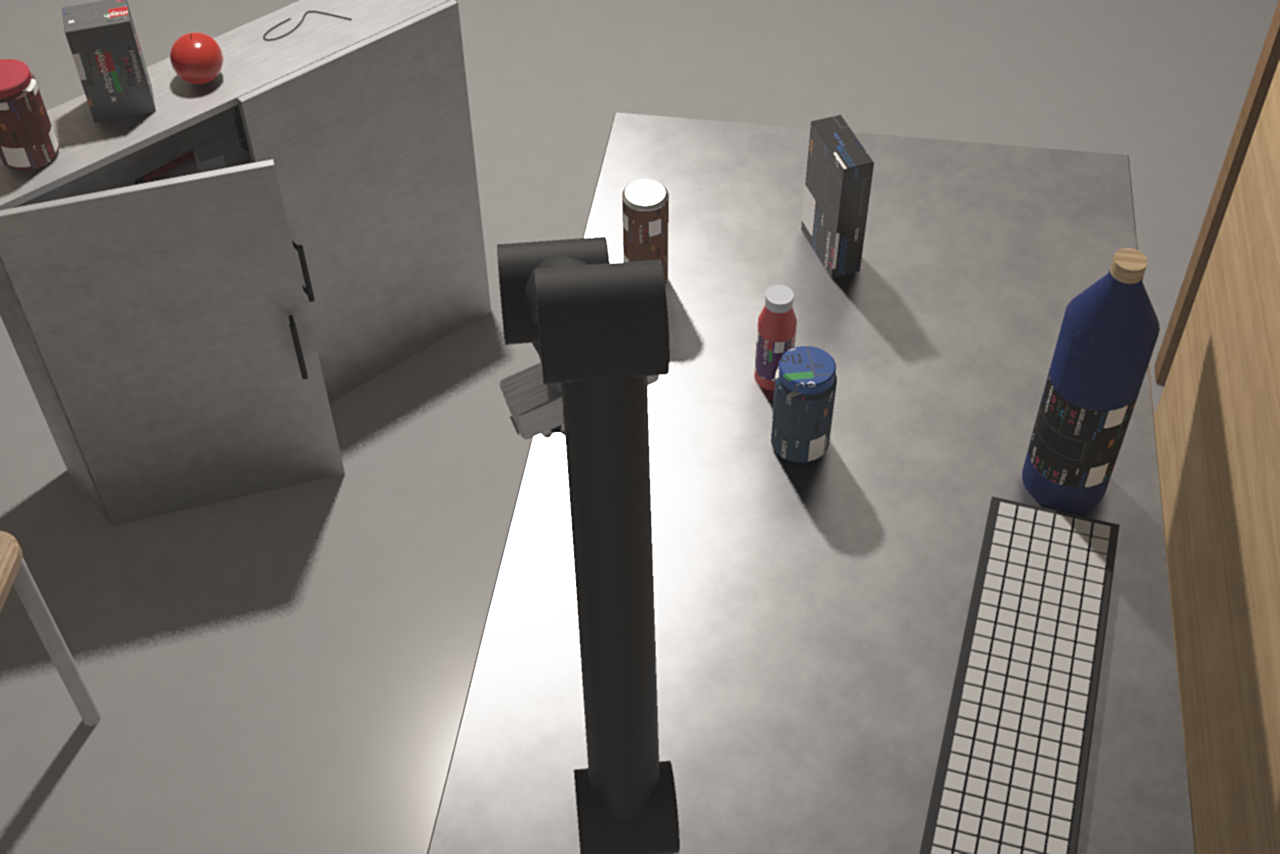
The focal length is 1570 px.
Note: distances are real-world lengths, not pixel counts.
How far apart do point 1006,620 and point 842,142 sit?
58.1cm

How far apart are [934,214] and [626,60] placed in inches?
76.71

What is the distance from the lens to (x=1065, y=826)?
4.501ft

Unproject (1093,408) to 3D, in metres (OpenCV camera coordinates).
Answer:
(0.435, -0.018, 1.509)

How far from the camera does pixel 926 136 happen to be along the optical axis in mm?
3545

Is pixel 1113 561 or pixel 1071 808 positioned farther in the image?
pixel 1113 561

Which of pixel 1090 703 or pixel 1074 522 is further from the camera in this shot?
pixel 1074 522

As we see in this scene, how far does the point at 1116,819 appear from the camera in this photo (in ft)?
4.576

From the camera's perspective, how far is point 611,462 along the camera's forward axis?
39.27 inches

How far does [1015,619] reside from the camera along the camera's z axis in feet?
4.989

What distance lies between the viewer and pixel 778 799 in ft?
4.626

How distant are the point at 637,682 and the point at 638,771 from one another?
9.2cm

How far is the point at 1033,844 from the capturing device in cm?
136.1

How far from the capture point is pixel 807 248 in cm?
189.9

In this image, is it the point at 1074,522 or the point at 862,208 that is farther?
the point at 862,208

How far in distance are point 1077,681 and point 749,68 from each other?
250.4 cm

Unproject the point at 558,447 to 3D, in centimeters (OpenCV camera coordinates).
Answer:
(-8.8, 2.2, 169.0)
